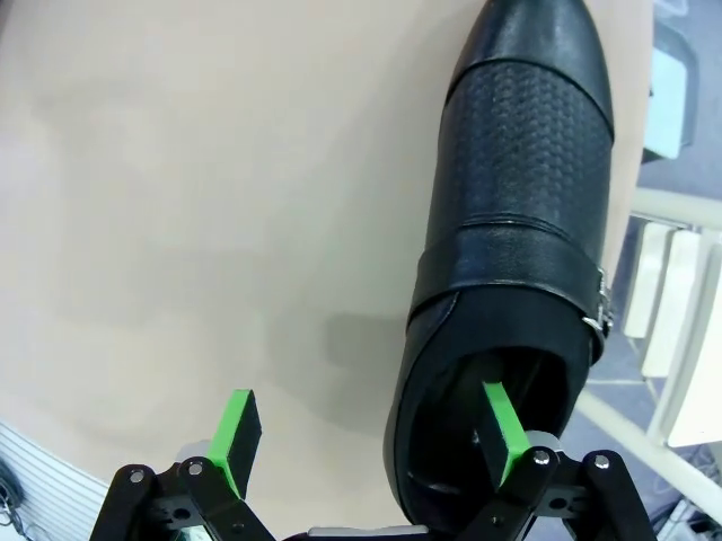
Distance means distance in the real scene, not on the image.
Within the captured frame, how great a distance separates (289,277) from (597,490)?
178 mm

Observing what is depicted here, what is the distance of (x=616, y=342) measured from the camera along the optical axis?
1049mm

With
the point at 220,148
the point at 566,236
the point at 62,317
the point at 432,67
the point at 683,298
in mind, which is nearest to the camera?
the point at 566,236

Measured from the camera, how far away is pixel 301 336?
22.7 centimetres

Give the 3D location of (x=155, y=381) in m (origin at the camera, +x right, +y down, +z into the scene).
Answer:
(-0.140, 0.071, 0.249)

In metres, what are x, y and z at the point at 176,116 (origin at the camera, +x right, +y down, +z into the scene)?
(-0.104, -0.091, 0.203)

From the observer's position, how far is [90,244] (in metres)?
0.229

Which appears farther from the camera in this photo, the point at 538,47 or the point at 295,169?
the point at 295,169

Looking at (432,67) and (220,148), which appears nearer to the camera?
(432,67)

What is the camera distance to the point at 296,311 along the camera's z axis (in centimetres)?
22.4

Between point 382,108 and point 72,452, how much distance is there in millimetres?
383

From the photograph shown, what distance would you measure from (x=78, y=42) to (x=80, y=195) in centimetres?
10.9

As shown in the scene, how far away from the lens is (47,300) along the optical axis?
24.6 cm

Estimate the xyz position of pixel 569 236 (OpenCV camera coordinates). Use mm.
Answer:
(71, -14, 128)

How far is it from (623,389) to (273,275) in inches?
51.04

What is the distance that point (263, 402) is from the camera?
24.2 cm

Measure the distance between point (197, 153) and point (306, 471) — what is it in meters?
0.211

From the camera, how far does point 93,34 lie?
19.4 cm

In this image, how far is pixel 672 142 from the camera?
564mm

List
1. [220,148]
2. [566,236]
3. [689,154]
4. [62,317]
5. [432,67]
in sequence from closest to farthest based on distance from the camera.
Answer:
[566,236] → [432,67] → [220,148] → [62,317] → [689,154]

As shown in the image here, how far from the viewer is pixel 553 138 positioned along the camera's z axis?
0.134 meters

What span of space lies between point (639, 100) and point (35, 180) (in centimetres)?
39.2

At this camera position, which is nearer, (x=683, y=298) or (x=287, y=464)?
(x=287, y=464)
